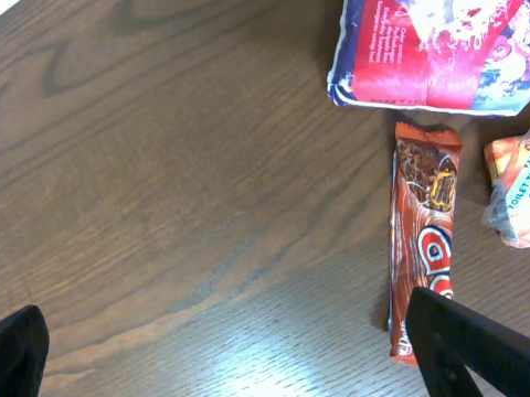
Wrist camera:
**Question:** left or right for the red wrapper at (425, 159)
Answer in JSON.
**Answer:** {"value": "right"}

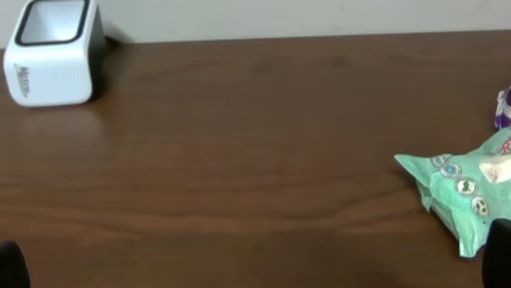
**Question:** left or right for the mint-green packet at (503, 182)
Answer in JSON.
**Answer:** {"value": "right"}

